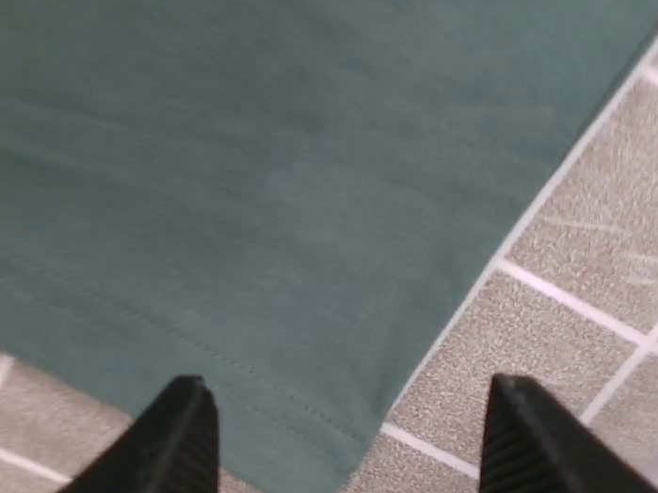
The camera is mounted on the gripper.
the point at (503, 151) camera distance (mm):
170
sensor-to-point at (532, 149) distance (mm):
171
lens-to-point at (141, 389) distance (mm):
189
depth to the point at (21, 269) (mm):
177
distance the point at (473, 321) to the point at (532, 149) (mm):
40
